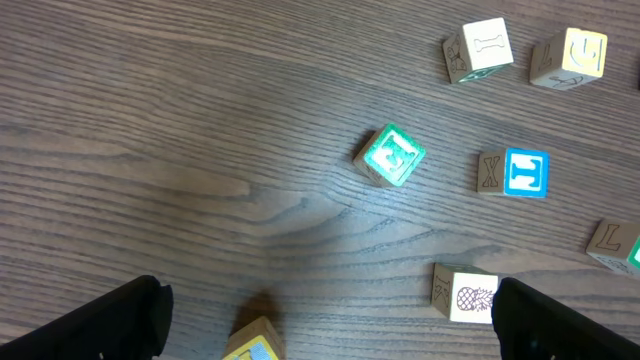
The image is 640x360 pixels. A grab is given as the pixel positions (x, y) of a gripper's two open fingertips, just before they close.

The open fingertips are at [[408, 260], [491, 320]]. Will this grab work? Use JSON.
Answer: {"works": true}

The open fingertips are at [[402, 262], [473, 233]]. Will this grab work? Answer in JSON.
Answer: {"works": false, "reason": "slips"}

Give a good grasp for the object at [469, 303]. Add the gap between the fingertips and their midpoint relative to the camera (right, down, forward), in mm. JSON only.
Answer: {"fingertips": [[404, 281], [503, 288]], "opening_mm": 73, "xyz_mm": [93, 73, 226]}

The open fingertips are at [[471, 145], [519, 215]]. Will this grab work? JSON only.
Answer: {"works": true}

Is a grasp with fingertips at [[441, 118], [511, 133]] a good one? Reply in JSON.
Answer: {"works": false, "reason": "misses"}

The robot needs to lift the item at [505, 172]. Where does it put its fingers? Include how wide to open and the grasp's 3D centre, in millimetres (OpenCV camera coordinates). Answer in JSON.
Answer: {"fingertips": [[475, 205], [530, 147]], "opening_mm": 61, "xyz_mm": [131, -3, 233]}

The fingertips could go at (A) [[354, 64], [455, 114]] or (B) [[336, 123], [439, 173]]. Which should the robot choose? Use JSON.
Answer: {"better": "B", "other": "misses"}

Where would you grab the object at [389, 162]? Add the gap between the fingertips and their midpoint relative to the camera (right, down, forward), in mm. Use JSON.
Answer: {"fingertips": [[352, 134], [412, 183]], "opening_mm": 54, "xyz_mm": [42, -15, 224]}

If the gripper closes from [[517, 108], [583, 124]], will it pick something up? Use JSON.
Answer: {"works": false, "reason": "misses"}

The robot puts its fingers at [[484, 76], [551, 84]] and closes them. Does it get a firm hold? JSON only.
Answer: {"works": false, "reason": "finger_hits_object"}

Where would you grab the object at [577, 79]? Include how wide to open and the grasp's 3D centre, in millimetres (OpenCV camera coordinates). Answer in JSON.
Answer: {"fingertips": [[557, 28], [558, 106]], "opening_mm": 60, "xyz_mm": [178, -85, 241]}

